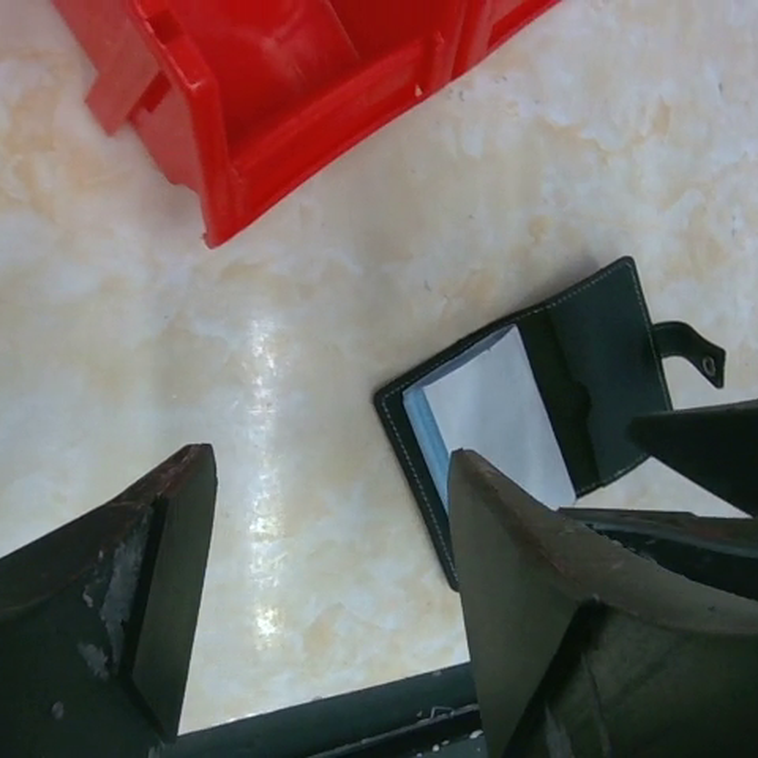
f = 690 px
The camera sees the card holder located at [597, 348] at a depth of thirty-three centimetres.
